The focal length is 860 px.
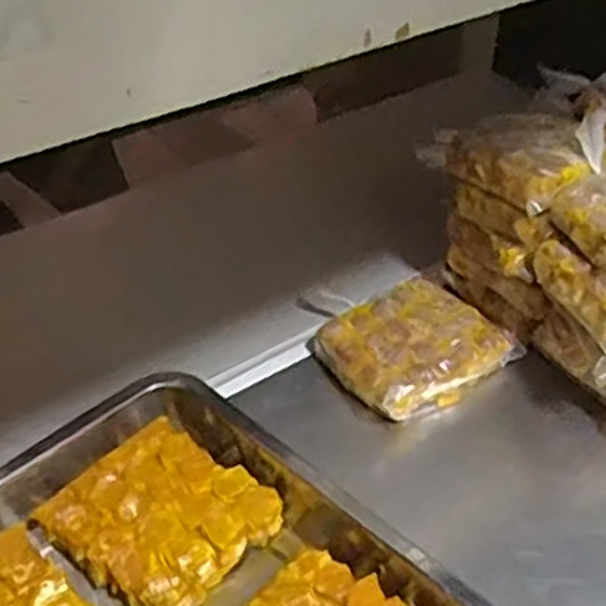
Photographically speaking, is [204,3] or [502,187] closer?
[204,3]

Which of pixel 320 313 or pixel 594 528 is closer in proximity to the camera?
pixel 594 528

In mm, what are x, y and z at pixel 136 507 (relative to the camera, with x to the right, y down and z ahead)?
(-115, 144, 624)

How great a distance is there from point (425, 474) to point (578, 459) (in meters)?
0.132

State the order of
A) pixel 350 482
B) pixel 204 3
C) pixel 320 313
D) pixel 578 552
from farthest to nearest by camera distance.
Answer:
1. pixel 320 313
2. pixel 350 482
3. pixel 578 552
4. pixel 204 3

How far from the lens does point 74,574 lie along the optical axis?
628 mm

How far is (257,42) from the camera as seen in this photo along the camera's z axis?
24.36 inches

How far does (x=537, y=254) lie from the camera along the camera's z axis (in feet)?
2.352

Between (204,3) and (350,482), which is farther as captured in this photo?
(350,482)

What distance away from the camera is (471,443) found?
2.398 feet

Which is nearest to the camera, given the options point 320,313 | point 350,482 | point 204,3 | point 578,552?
point 204,3

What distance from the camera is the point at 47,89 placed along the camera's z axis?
55.1cm

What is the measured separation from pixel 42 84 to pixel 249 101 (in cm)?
27.1

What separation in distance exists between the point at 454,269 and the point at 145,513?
0.368m

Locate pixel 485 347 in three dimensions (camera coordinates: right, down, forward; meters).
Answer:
(0.164, 0.039, 0.759)

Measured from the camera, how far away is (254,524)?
622 millimetres

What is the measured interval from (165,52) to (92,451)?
1.015 feet

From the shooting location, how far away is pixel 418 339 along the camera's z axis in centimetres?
75.7

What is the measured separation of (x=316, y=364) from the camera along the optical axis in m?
0.783

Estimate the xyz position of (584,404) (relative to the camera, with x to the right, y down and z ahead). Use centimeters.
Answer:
(24.9, 9.0, 74.3)

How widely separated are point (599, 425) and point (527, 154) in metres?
0.244

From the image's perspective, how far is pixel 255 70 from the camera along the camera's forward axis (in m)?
0.630

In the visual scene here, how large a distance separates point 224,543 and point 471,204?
1.185ft
